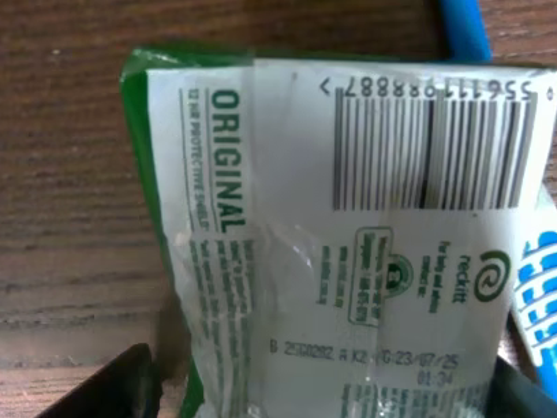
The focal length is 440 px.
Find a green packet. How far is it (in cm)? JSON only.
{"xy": [340, 172], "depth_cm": 5.5}
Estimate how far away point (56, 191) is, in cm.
8.9
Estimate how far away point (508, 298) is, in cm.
6.1
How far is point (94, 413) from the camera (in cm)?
6.7
